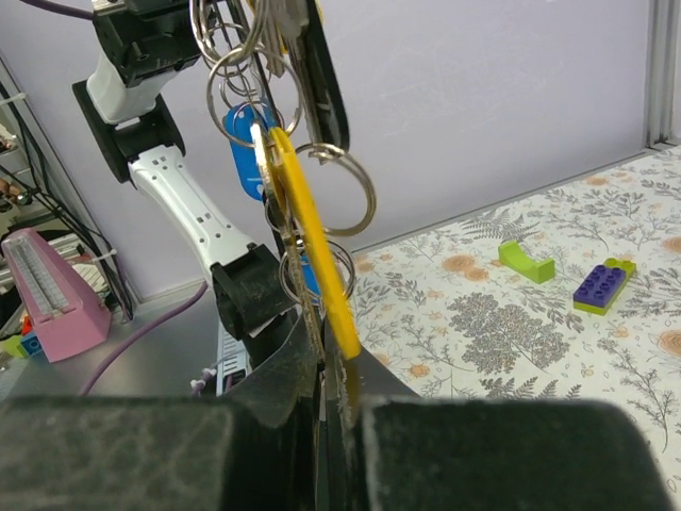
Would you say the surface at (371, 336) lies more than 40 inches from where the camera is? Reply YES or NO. NO
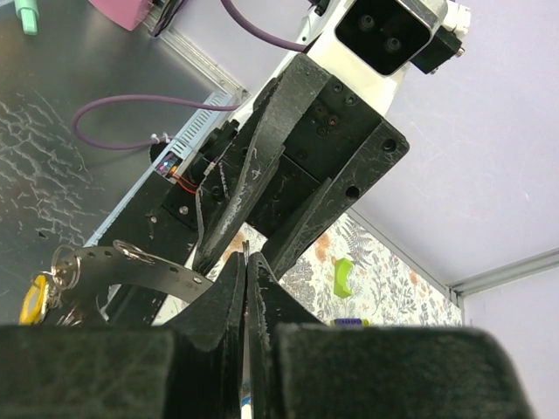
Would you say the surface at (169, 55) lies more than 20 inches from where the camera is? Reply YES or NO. YES
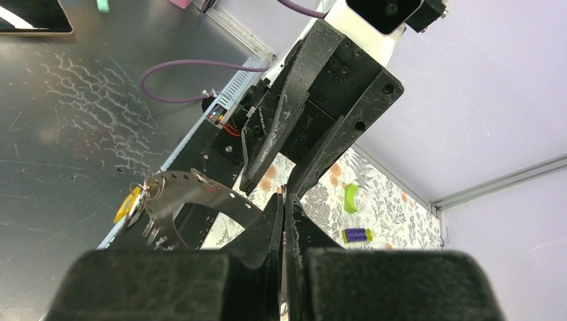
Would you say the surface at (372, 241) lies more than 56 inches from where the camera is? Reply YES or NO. NO
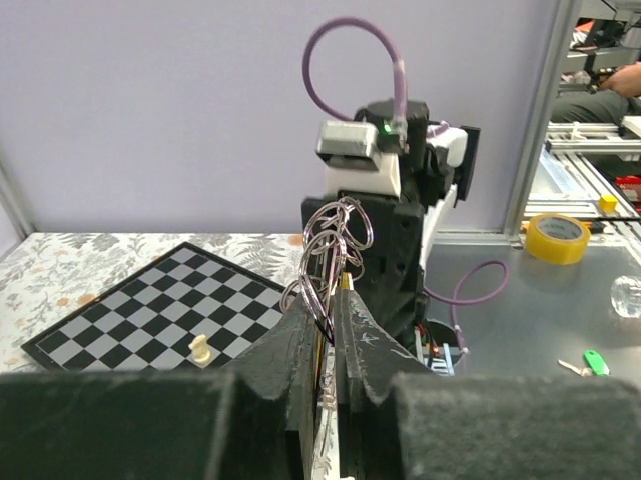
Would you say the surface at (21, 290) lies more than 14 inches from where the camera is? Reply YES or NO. YES
